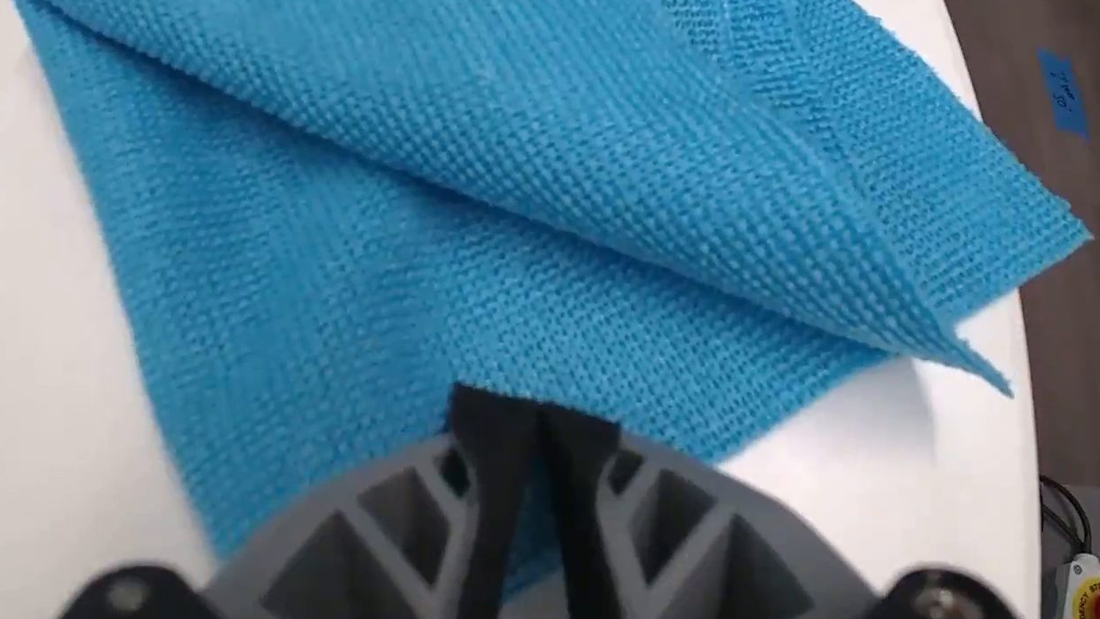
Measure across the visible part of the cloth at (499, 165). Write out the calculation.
Real span ≈ 14.3 cm
Endpoints: (120, 294), (888, 34)
Span in pixels = sqrt((888 - 120)^2 + (294 - 34)^2) = 811 px
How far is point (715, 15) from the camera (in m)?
0.161
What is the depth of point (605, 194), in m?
0.123
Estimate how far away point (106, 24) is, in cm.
14.4
